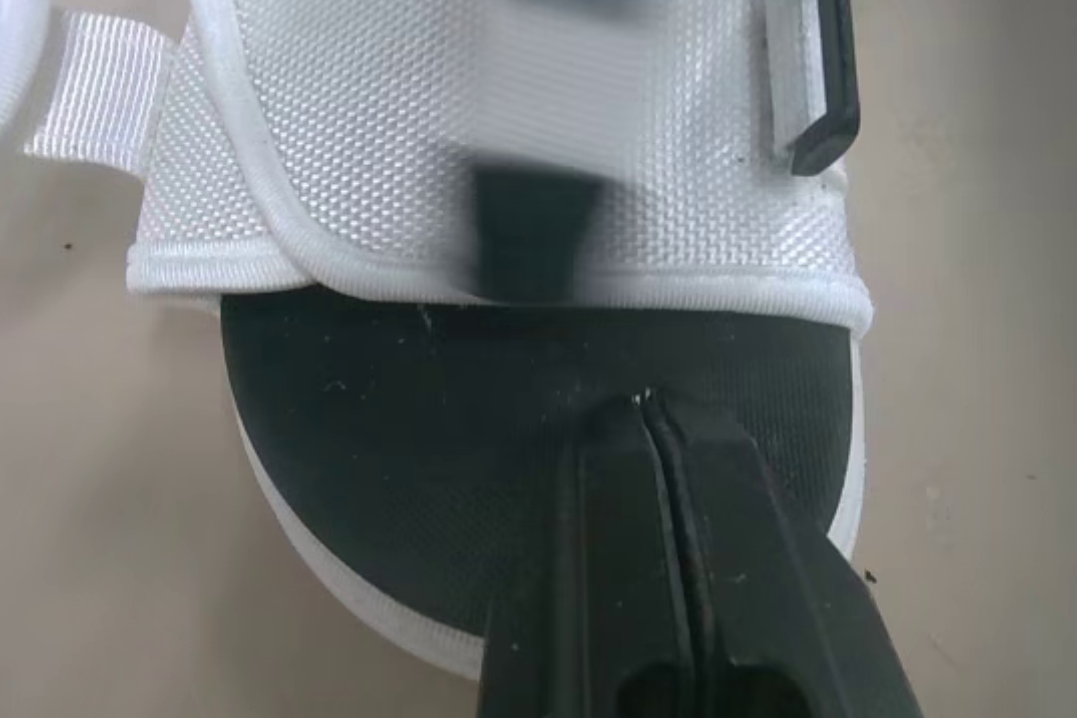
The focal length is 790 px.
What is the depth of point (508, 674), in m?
0.059
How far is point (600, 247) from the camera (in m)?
0.094
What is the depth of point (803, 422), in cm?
10.3
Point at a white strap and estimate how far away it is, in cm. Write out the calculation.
Pixel: (113, 61)
Edges: (81, 162), (118, 18)
Span in the image = sqrt((118 - 81)^2 + (162 - 18)^2) = 149 px
True span: about 2.2 cm
Depth = focal length * true span / span in the image = 790 * 2.2 / 149 = 11.7 cm
